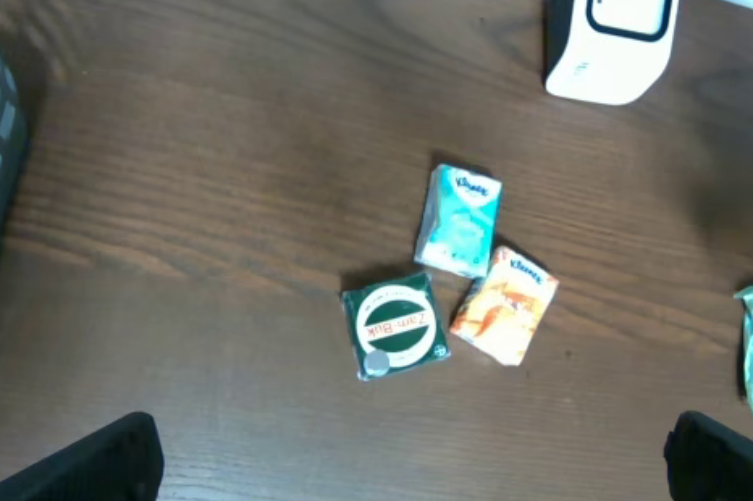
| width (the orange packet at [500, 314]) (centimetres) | 5.3 |
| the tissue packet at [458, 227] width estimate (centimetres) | 5.2 |
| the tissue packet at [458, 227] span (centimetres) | 7.6 |
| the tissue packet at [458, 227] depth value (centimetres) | 37.6 |
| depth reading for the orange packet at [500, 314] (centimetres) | 37.4 |
